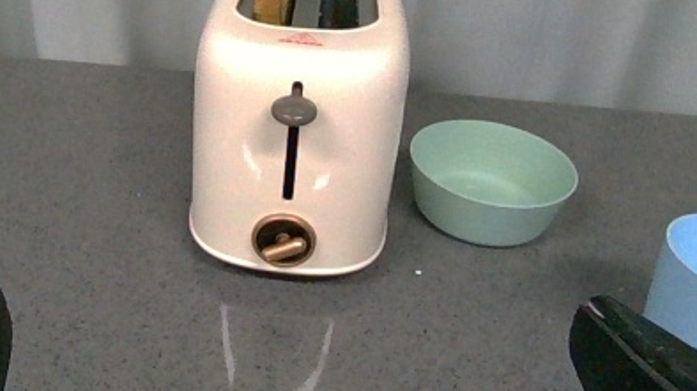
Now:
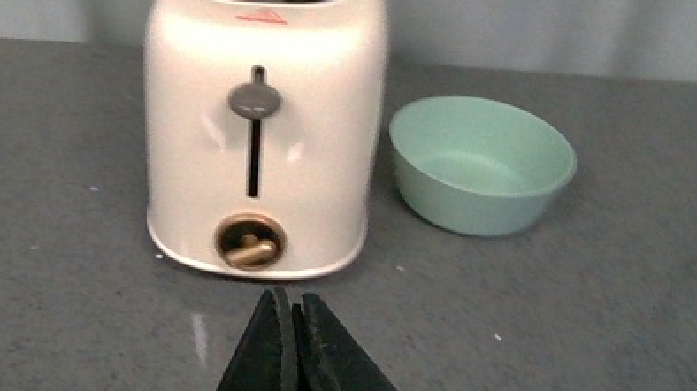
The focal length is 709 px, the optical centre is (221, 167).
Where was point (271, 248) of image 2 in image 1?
[303, 245]
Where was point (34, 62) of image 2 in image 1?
[79, 82]
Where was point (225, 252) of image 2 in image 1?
[261, 248]
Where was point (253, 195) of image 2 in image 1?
[288, 197]
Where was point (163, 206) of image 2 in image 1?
[205, 206]
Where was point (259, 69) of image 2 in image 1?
[298, 84]
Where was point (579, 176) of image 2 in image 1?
[583, 195]
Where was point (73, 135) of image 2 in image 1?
[117, 147]
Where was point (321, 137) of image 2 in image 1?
[350, 146]
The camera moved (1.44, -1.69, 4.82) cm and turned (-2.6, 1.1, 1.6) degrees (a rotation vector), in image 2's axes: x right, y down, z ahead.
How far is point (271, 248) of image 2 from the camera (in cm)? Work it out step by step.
In image 1: (303, 245)
Lens distortion: small
Without the rotation = (303, 245) rotated by (2.6, -1.1, -1.6) degrees = (291, 210)
Shift in y = 210 - 248 = -38 px
Pixels from centre = 210 - 167 = 43 px
Depth = (focal length * move down - pixels from centre * move ahead) / shift = (709 * (-1.69) - 43 * 4.82) / (-38) = (-1198.21 - 207.26) / (-38) = -1405.47 / (-38) = 37.0 cm
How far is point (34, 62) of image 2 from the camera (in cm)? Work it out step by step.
In image 1: (79, 82)
Lens distortion: small
Without the rotation = (79, 82) rotated by (2.6, -1.1, -1.6) degrees = (61, 53)
Shift in x = 61 - 34 = 27 px
Pixels from centre = 61 - 221 = -160 px
Depth = (focal length * move right - pixels from centre * move ahead) / shift = (709 * 1.44 - (-160) * 4.82) / 27 = (1020.96 - (-771.2)) / 27 = 1792.16 / 27 = 66.4 cm
